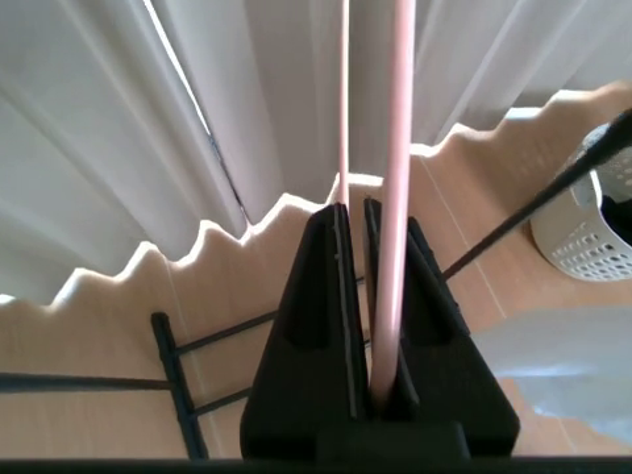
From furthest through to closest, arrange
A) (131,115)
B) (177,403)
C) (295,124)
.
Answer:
(177,403) > (295,124) > (131,115)

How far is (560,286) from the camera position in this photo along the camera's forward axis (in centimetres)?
121.1

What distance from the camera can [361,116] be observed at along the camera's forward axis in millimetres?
1014

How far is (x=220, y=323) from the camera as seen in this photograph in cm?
118.0

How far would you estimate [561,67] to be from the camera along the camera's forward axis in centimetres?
114.4

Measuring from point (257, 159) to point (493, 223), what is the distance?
0.736 metres

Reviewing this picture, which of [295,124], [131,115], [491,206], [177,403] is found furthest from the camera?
[491,206]

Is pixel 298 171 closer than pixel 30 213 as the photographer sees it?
No

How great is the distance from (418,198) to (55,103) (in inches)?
38.07

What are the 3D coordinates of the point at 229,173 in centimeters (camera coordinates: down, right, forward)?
(-13.4, -18.0, 90.0)

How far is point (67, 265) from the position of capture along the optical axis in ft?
3.683

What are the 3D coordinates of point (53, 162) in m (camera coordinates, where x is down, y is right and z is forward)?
(-0.129, -0.452, 0.741)

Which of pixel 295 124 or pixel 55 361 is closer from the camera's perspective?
pixel 295 124

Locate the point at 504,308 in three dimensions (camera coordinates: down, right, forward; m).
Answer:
(0.199, 0.526, 1.191)

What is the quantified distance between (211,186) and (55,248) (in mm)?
388

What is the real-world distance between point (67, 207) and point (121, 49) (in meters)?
0.411

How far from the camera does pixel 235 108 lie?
77.3 centimetres

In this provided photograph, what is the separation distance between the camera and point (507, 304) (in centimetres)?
119.4

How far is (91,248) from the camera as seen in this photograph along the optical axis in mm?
1023

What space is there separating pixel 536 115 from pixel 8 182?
144.8cm

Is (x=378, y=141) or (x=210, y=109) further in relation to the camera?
(x=378, y=141)

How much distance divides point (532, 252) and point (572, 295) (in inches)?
6.24

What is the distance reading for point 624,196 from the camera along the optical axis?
1.250 metres
